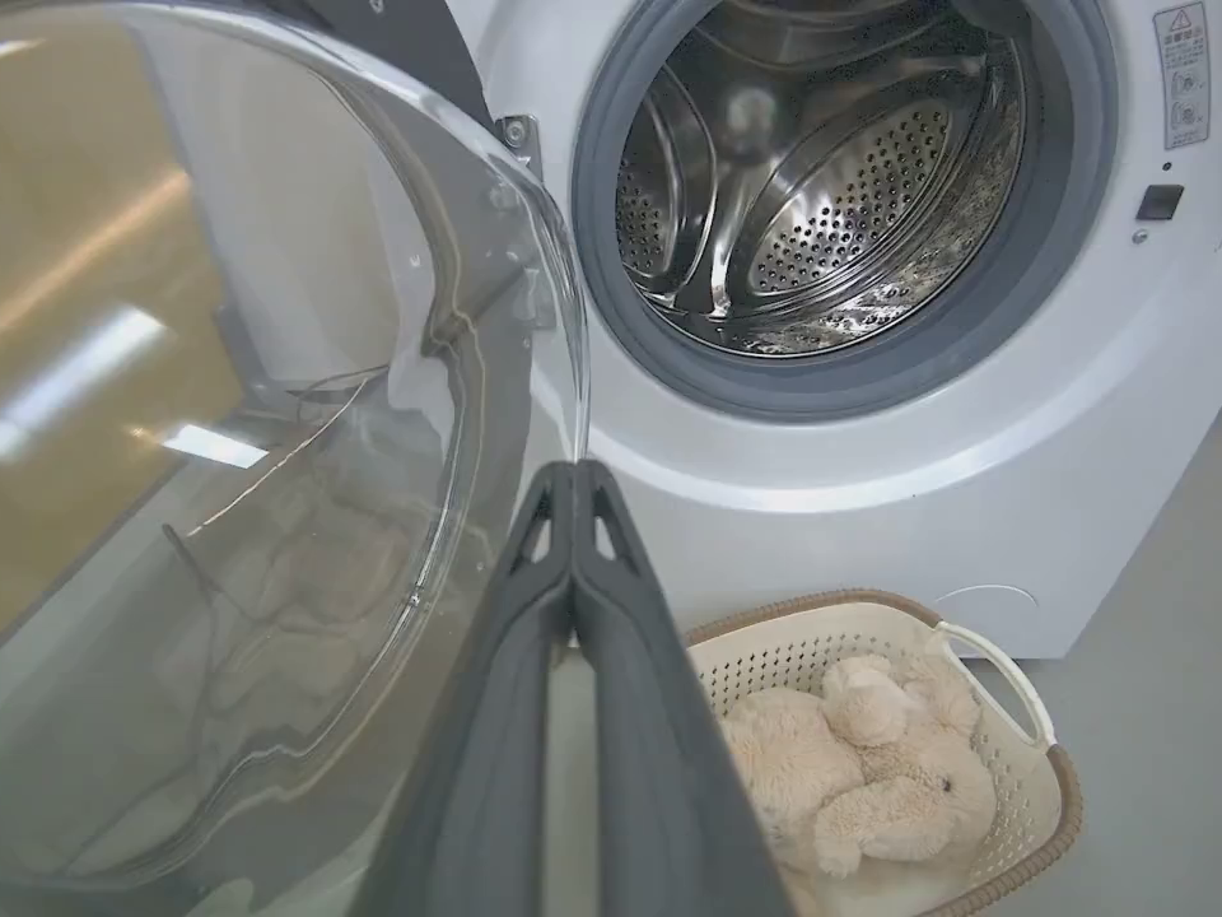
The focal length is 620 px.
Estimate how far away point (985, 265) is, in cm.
43.8
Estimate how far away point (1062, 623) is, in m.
0.588
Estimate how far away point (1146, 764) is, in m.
0.556
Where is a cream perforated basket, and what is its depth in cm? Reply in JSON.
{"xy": [775, 645], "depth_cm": 55.5}
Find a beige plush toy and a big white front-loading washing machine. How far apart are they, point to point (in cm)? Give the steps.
Beige plush toy: pixel (917, 813), depth ≈ 43.0 cm
Big white front-loading washing machine: pixel (905, 396), depth ≈ 47.4 cm
Offset in the image plane ≈ 29.8 cm
Depth offset = 47.4 - 43.0 = 4.4 cm
Straight-line distance = √(offset in the image plane² + depth offset²) = √(29.8² + 4.4²) = 30.1 cm
